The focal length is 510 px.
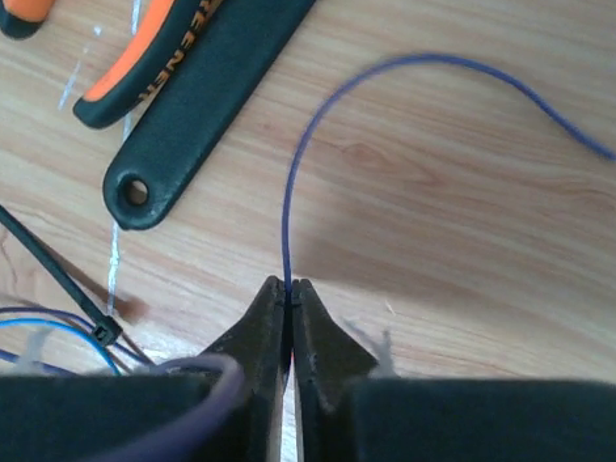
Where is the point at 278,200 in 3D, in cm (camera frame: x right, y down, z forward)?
(-0.9, -0.9, 15.7)

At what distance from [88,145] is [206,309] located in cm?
6.8

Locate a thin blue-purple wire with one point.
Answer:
[286, 208]

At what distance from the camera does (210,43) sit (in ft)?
0.464

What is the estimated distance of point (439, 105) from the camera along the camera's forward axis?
0.140 m

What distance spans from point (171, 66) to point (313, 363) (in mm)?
100

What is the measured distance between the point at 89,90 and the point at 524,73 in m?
0.122

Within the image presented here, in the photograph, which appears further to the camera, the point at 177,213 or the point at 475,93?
the point at 177,213

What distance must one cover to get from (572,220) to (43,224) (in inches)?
6.71

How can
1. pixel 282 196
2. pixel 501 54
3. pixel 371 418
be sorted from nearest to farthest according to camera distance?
pixel 371 418, pixel 501 54, pixel 282 196

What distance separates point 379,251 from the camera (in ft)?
0.502

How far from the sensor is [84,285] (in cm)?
18.0

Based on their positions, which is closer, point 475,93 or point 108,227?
point 475,93

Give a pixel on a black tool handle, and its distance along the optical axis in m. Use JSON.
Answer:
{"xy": [231, 56], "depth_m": 0.141}

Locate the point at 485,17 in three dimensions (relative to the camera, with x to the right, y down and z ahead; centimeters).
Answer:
(4.6, -5.6, 13.3)

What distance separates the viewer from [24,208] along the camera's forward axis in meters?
0.179

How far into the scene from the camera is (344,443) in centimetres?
3.7

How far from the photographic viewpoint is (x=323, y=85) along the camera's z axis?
146 millimetres

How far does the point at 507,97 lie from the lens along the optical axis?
136 millimetres
